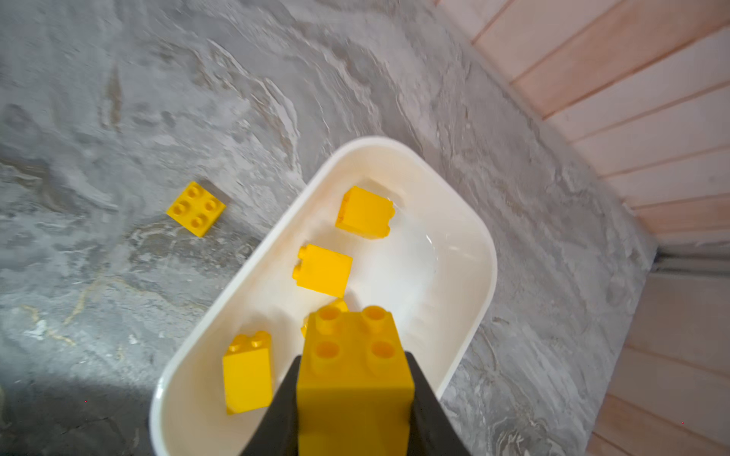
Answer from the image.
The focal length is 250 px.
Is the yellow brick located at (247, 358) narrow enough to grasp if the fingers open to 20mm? no
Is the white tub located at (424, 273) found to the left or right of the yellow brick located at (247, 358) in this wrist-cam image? right
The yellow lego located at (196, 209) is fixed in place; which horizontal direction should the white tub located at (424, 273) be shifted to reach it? left
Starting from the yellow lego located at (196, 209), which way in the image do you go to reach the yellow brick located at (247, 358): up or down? down
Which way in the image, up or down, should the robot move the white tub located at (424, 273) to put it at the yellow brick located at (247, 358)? down
